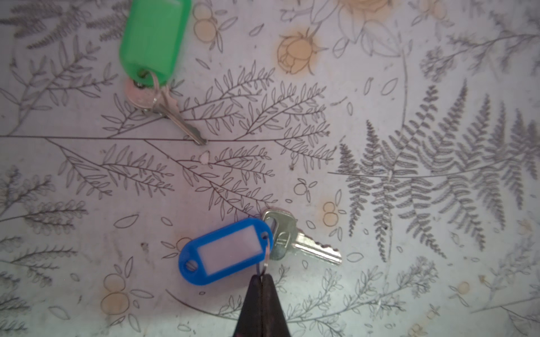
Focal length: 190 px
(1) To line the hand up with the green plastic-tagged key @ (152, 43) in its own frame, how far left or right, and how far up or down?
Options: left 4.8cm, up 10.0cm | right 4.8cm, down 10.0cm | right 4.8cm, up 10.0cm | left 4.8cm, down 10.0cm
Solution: left 4.8cm, up 10.0cm
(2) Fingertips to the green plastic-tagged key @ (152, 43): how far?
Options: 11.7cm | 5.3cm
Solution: 11.7cm
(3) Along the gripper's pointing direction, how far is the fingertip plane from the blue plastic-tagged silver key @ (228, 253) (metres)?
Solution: 0.009m
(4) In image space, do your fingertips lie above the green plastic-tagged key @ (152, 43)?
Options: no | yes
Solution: no
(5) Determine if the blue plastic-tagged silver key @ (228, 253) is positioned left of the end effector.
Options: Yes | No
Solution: Yes
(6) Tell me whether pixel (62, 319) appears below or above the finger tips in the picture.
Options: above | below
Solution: below
